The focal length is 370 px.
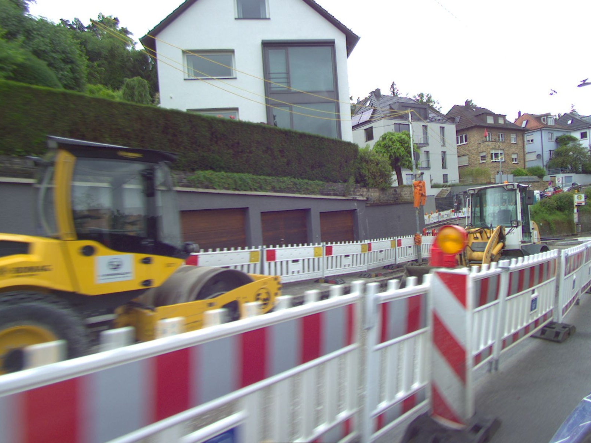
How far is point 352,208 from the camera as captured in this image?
14.6 metres

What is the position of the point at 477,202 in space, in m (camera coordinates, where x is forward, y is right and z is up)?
(10.17, 5.12, 0.52)

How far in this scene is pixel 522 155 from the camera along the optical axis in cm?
5646

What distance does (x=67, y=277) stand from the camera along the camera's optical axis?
13.0ft

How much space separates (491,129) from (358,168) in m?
46.9

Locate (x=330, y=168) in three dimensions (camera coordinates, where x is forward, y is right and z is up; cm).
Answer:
(1392, 133, 195)

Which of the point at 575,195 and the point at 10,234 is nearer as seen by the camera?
the point at 10,234

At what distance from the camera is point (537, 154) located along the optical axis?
6138 cm

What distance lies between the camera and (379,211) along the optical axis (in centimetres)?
1558

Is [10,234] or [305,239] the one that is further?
[305,239]

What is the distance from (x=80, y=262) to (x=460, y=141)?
57.8 meters

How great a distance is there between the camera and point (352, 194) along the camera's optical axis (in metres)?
14.6

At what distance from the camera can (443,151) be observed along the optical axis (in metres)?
47.5

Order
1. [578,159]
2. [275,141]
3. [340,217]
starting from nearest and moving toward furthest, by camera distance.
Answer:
[275,141] < [340,217] < [578,159]

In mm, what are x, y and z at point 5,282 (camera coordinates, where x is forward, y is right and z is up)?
(3584, -2791, -563)

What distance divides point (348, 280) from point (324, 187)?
404 centimetres

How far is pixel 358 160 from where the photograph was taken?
50.5 feet

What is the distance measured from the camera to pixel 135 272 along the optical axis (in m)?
4.51

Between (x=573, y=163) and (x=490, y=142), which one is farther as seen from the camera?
(x=573, y=163)

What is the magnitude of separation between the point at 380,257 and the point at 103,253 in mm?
10142

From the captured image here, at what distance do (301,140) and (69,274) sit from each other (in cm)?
982

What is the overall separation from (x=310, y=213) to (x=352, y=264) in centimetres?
235

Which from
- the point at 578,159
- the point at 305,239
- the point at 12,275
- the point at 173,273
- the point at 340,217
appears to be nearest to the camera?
the point at 12,275
